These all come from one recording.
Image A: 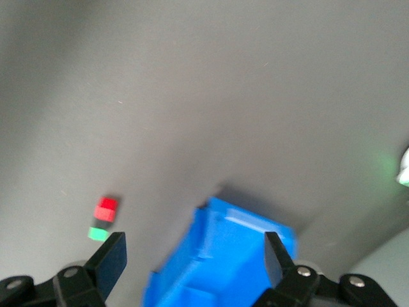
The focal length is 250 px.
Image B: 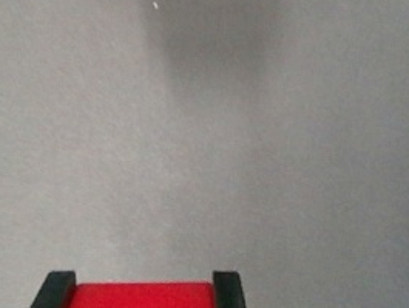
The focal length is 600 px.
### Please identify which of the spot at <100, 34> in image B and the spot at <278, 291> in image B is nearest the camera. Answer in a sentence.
Between the spot at <100, 34> in image B and the spot at <278, 291> in image B, the lens is nearest to the spot at <100, 34> in image B.

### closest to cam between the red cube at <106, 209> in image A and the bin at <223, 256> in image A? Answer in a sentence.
In the comparison between the red cube at <106, 209> in image A and the bin at <223, 256> in image A, the closer to the camera is the red cube.

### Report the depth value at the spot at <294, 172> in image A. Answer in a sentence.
The spot at <294, 172> in image A is at a depth of 60.7 centimetres.

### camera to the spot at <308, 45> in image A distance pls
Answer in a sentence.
Looking through the camera, the spot at <308, 45> in image A is about 47.2 centimetres away.

